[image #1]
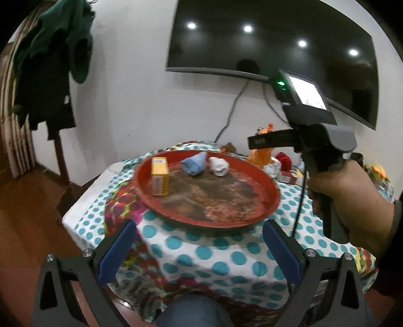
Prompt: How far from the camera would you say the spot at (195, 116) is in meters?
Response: 0.617 metres

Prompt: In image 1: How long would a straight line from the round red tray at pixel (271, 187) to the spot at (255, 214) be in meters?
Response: 0.095 metres

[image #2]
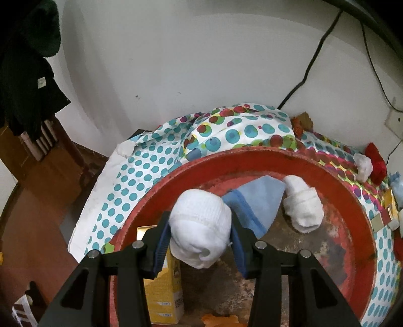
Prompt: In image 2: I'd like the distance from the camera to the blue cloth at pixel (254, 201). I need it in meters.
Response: 0.145 metres

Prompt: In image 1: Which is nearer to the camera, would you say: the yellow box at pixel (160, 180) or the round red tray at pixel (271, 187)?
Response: The yellow box

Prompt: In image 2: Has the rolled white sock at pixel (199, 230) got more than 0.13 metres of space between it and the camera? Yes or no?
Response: No

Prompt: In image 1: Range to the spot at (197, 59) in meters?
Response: 0.429 metres

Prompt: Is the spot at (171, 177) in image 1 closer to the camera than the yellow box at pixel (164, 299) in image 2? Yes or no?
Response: No

